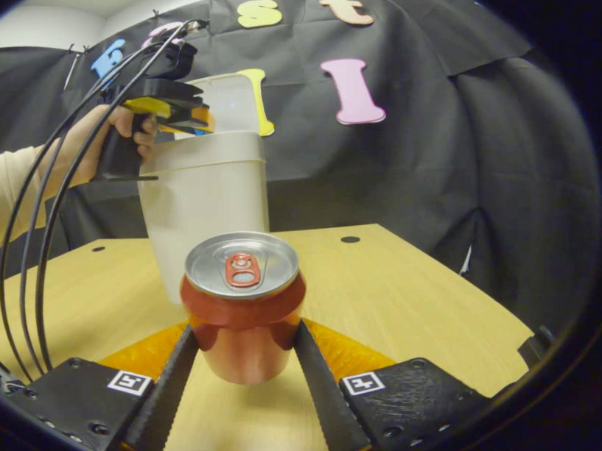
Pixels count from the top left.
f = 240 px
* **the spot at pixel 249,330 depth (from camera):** 9 cm.
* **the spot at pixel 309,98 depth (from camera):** 68 cm.
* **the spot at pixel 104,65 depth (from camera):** 58 cm.
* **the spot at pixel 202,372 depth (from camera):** 20 cm.
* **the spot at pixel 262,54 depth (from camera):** 65 cm.
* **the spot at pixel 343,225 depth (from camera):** 80 cm.
